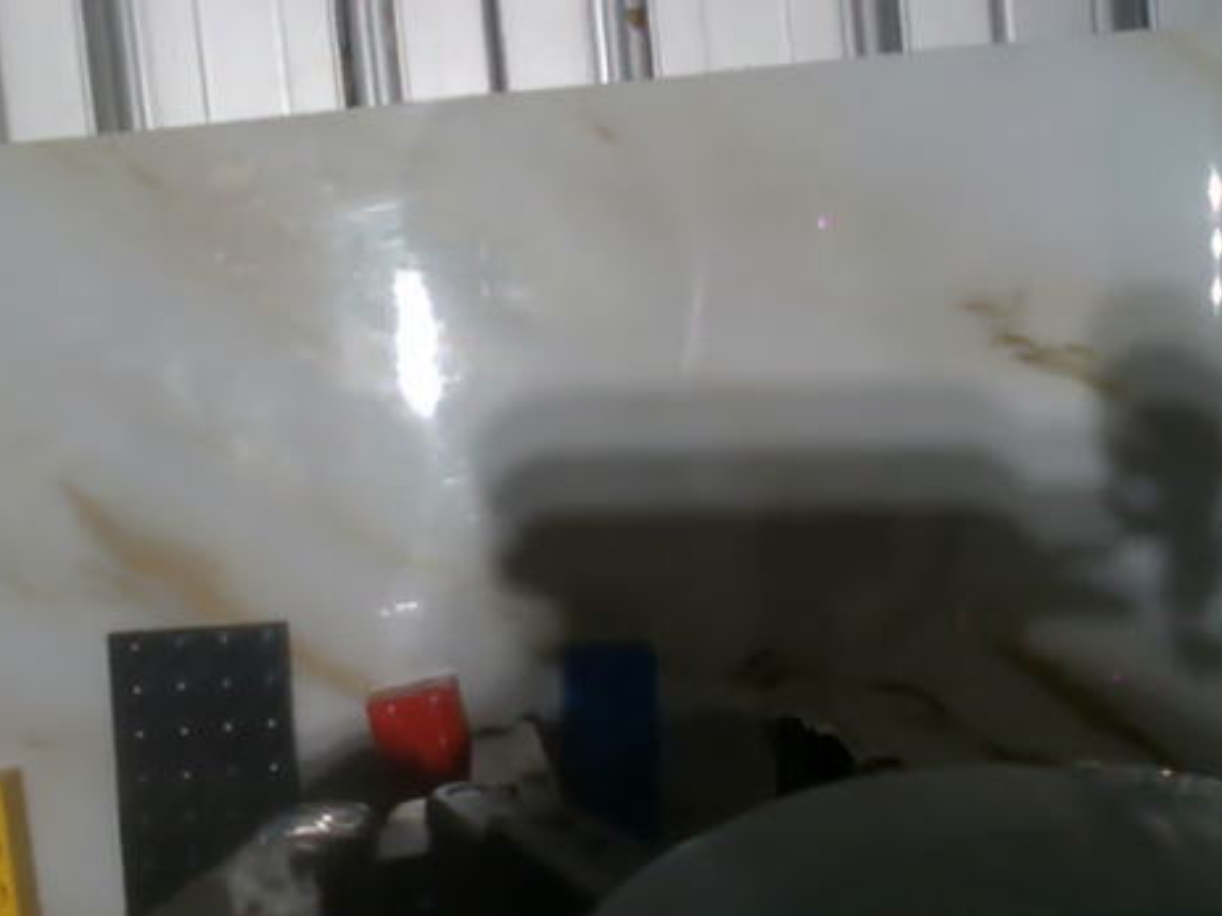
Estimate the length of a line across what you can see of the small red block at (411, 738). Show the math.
Real span: about 1.7 cm
Endpoints: (376, 747), (468, 725)
Span in the image = sqrt((468 - 376)^2 + (747 - 725)^2) = 95 px
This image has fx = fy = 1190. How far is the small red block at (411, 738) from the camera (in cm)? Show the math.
Depth = focal length * real span / span in the image = 1190 * 1.7 / 95 = 21.3 cm
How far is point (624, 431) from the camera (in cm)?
21.7
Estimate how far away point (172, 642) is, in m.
0.215
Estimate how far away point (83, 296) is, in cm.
21.6
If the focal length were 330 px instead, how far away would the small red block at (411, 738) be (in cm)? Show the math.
Depth = focal length * real span / span in the image = 330 * 1.7 / 95 = 5.9 cm
